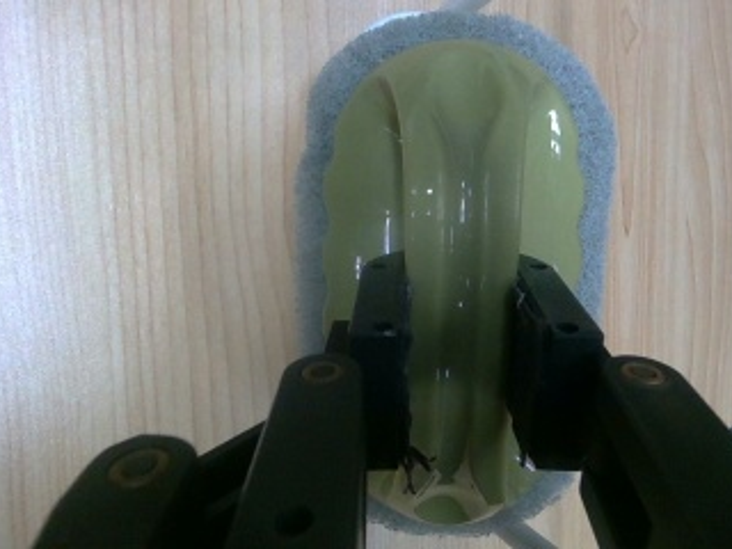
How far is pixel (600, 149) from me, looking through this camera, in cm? Around 12 centimeters.
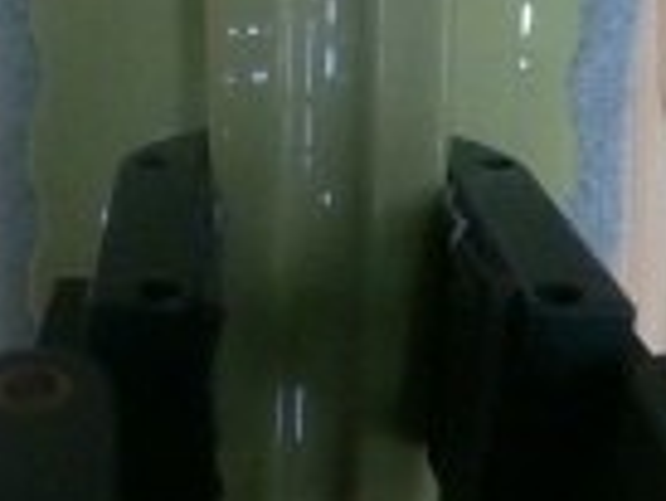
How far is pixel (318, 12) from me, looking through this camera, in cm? Around 9 centimeters.
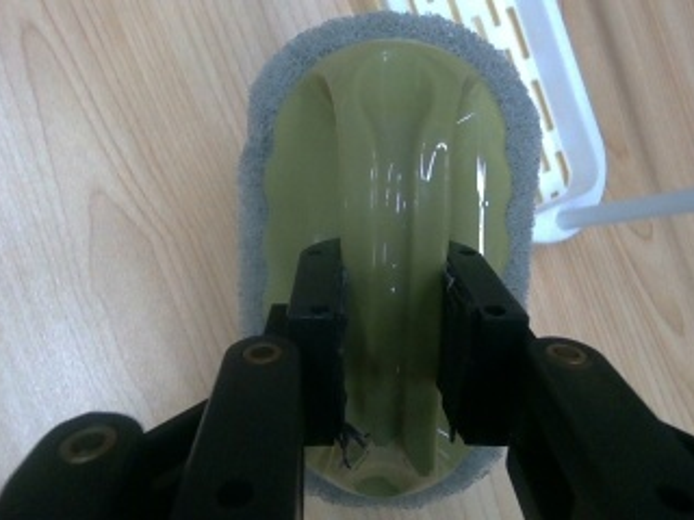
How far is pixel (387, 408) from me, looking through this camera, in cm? Around 9 centimeters.
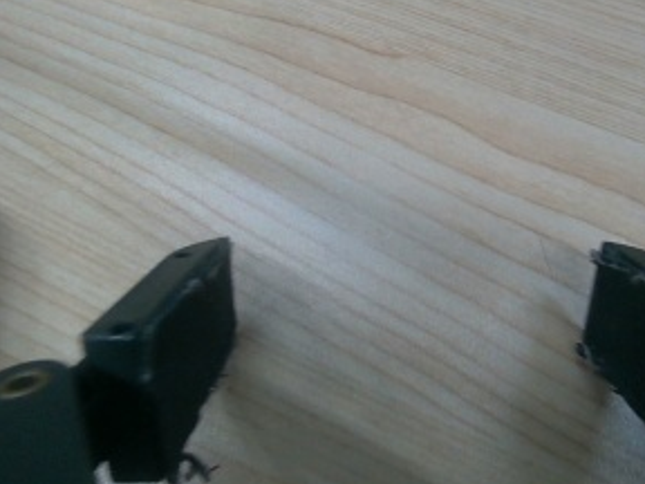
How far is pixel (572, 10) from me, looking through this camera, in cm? Around 15 centimeters.
